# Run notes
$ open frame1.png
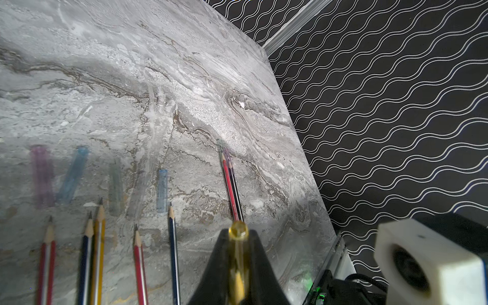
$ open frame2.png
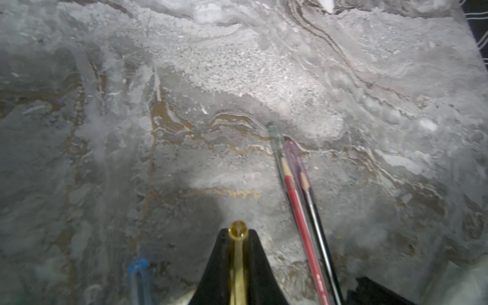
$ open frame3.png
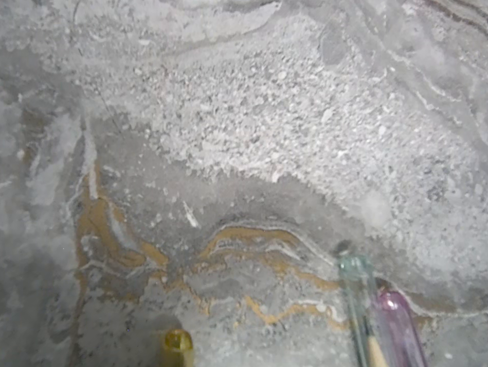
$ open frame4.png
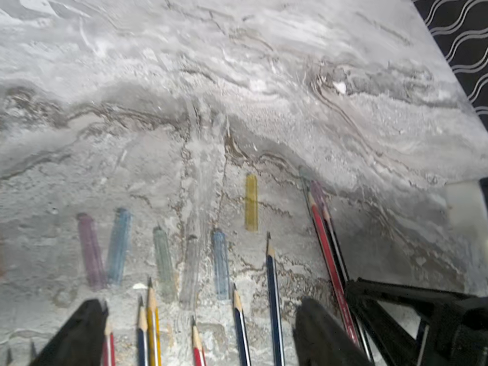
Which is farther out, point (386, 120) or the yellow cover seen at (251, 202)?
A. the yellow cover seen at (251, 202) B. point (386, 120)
B

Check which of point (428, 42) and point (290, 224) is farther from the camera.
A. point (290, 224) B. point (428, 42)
B

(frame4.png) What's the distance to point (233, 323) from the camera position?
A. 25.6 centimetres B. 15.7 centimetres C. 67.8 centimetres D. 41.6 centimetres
A

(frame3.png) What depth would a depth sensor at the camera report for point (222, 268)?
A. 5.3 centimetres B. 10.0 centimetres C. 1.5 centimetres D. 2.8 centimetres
B

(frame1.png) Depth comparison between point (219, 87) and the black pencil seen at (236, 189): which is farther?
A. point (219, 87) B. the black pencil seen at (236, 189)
A

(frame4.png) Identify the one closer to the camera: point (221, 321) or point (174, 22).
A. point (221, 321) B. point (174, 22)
A

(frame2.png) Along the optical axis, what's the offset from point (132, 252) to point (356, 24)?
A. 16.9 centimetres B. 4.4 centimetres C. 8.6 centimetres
C

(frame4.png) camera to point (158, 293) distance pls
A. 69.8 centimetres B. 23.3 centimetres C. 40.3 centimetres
B

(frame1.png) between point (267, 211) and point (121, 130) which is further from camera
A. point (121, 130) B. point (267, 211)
B

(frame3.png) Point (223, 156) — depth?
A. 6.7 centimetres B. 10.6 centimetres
B

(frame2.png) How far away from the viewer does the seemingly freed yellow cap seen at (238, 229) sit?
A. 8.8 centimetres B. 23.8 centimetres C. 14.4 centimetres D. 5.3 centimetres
A

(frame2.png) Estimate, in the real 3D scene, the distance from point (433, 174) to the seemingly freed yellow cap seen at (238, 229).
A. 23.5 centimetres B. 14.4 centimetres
A

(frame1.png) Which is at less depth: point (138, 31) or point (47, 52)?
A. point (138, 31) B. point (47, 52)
B

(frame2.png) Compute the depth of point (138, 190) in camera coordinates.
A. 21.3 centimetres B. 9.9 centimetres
B

